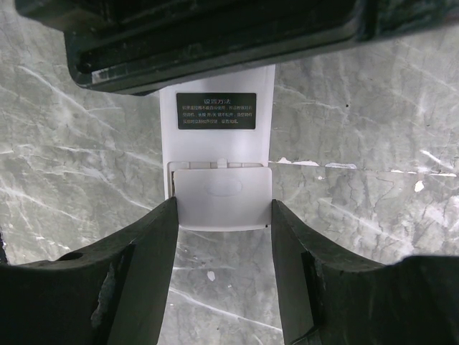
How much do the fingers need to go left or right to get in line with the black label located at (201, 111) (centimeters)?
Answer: left by 1.0
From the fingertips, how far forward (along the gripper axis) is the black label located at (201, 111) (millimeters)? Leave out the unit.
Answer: 23
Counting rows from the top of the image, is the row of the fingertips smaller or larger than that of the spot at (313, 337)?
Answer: smaller
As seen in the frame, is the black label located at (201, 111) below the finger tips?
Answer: no
